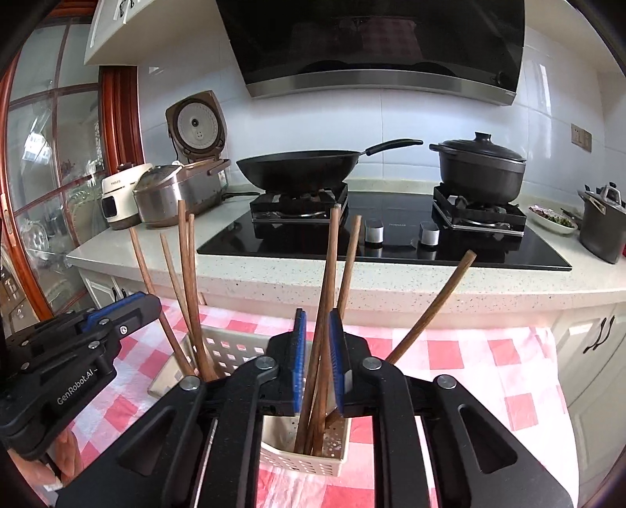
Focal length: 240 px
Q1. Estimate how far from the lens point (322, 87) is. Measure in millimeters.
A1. 635 mm

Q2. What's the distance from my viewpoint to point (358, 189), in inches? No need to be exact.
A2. 32 in

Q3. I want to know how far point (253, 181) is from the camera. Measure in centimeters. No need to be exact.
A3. 55 cm

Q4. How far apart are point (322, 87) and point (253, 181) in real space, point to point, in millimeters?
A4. 410 mm

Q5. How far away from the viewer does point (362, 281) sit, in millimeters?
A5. 340 mm

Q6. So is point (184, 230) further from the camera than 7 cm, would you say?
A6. yes

